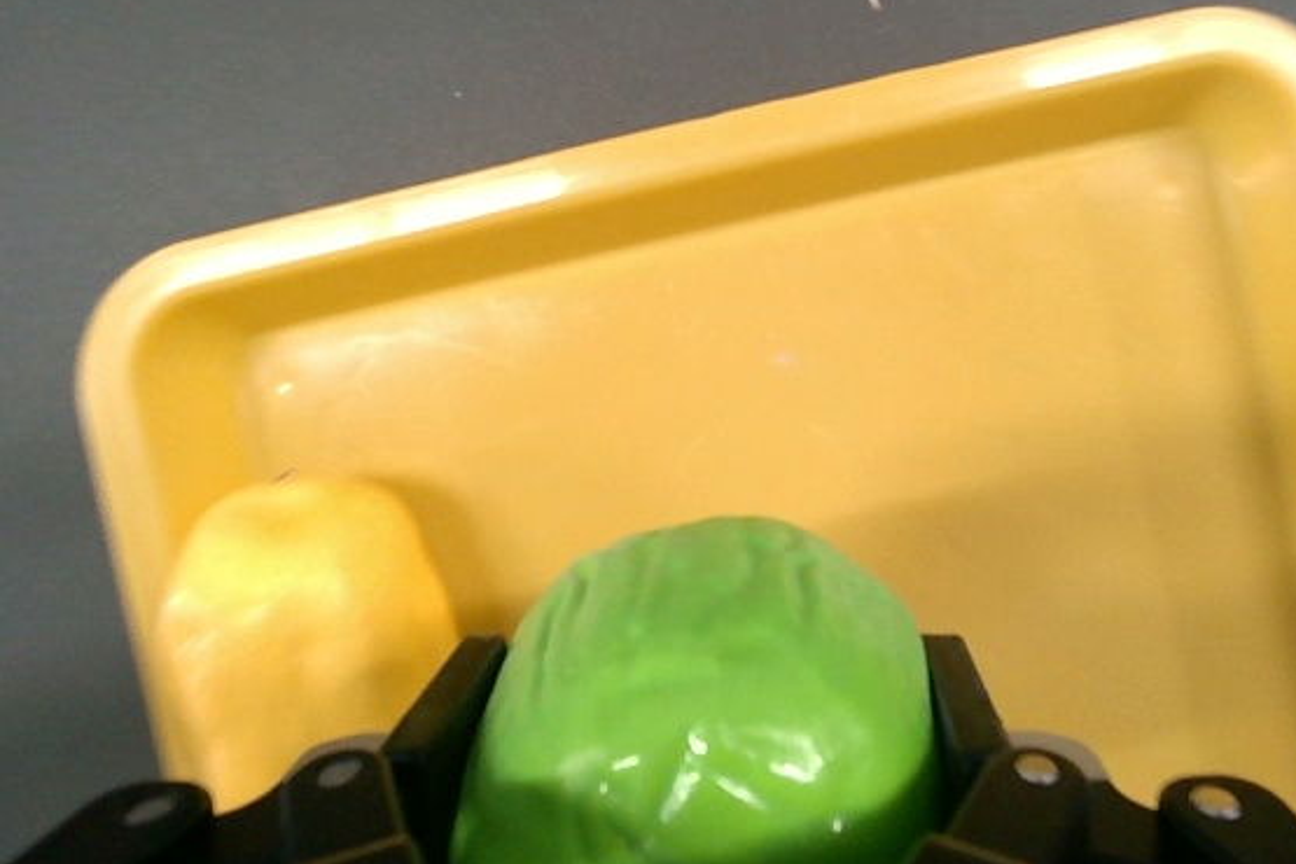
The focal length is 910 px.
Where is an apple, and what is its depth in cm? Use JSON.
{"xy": [690, 722], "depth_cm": 11.9}
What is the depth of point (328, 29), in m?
0.256
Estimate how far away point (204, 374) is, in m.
0.248
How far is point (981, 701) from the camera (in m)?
0.129
